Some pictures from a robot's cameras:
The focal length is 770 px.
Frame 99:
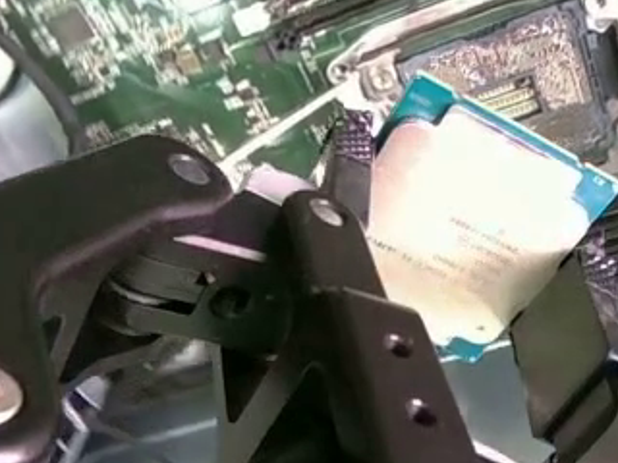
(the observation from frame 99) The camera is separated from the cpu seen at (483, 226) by 143mm.
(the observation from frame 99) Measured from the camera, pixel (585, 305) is 133mm away.
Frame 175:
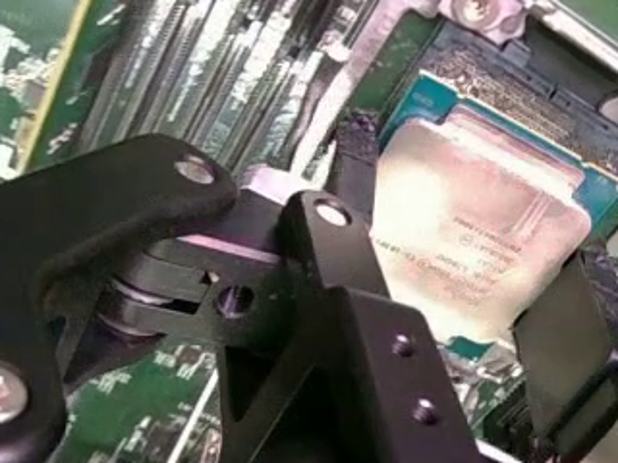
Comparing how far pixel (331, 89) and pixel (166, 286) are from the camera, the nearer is pixel (166, 286).
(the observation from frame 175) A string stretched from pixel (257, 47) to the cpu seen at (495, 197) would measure 54mm.
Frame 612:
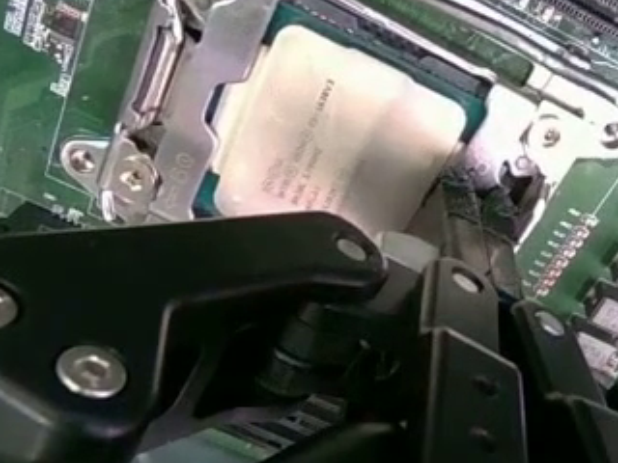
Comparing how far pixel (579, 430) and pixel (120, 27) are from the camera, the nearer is pixel (579, 430).
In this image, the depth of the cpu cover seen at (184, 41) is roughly 147mm.
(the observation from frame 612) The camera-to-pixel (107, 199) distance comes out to 167mm.
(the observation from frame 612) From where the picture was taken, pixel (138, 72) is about 152mm away.
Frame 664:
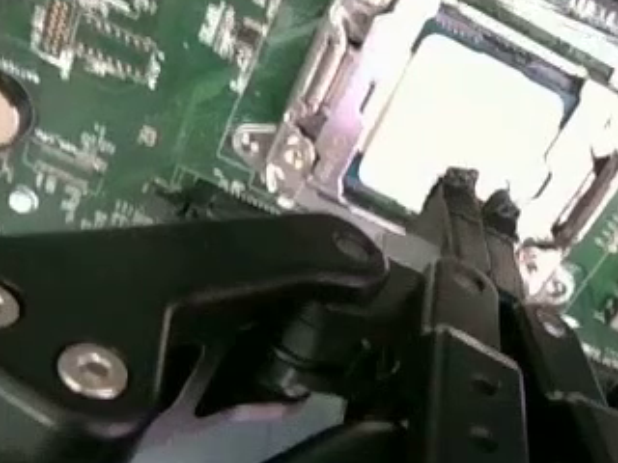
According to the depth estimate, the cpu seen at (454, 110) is 186mm from the camera.
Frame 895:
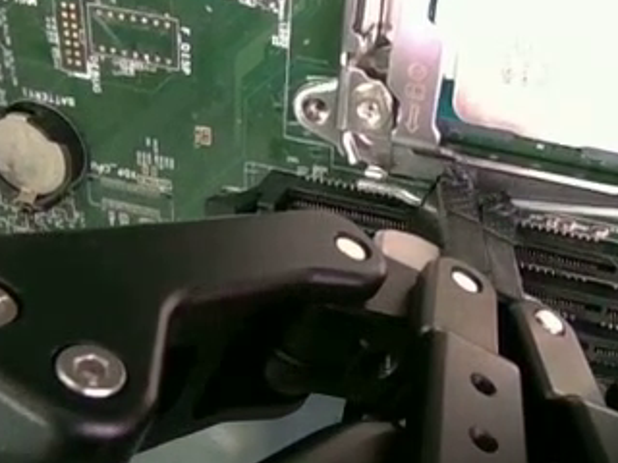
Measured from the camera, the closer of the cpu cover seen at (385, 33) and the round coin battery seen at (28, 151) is the cpu cover.
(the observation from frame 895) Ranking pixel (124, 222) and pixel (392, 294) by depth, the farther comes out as pixel (124, 222).
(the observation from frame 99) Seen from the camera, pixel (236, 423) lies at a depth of 103mm.
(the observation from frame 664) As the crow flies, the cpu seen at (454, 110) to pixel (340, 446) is 122mm.
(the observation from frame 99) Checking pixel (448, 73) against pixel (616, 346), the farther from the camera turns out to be pixel (448, 73).
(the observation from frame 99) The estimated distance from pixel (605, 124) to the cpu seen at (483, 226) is 124mm.
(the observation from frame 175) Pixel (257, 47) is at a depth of 153mm.
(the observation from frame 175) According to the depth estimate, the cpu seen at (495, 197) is 140mm from the camera.
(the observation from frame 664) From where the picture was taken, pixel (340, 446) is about 81mm away.
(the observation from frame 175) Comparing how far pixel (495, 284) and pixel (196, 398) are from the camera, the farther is pixel (196, 398).
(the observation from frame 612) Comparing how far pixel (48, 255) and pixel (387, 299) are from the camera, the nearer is pixel (48, 255).
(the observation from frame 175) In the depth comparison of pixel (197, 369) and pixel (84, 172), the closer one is pixel (84, 172).
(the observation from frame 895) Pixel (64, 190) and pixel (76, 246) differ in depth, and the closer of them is pixel (76, 246).
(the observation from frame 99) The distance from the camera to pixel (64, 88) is 267mm.
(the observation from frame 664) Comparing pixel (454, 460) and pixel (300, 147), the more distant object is pixel (300, 147).
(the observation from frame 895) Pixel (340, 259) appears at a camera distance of 108mm.
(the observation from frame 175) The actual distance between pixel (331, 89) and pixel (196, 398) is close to 98mm.
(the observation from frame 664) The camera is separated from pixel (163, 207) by 202mm.
